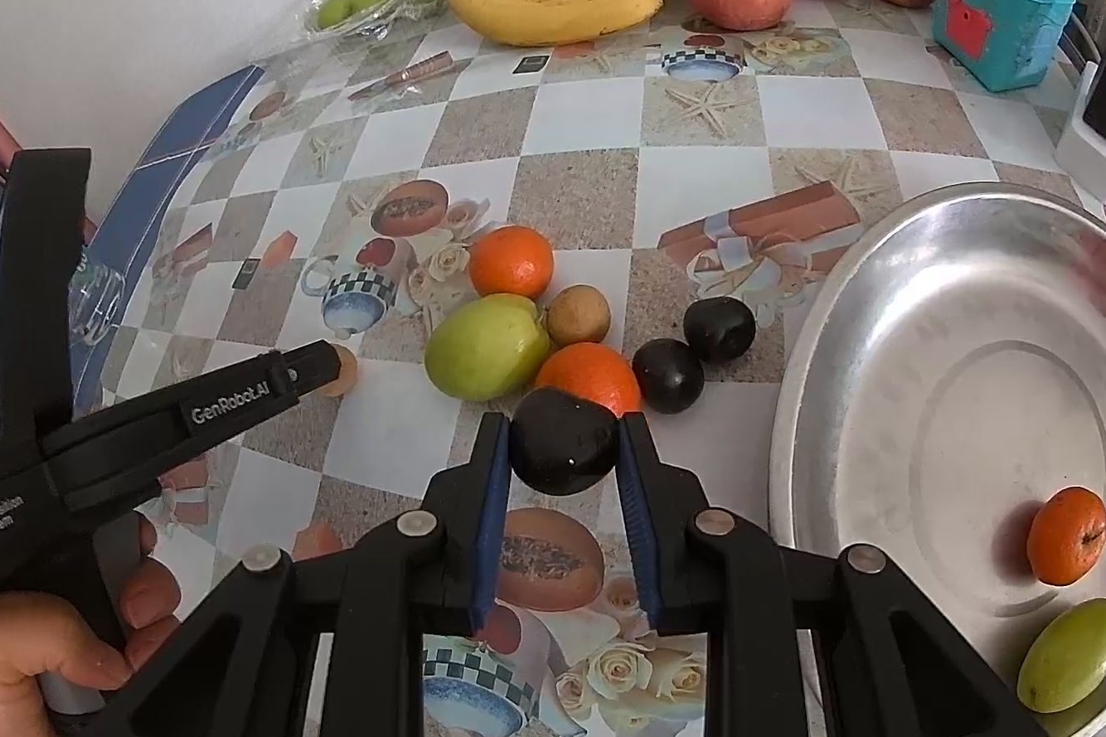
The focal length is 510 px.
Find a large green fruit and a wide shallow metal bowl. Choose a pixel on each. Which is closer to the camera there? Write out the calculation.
Large green fruit: at (487, 350), depth: about 18.2 cm
Wide shallow metal bowl: at (990, 354), depth: about 15.2 cm
Compare the depths: 15.2 < 18.2
Closer: wide shallow metal bowl
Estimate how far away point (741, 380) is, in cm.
18.3
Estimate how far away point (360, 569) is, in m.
0.07
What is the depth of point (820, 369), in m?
0.15
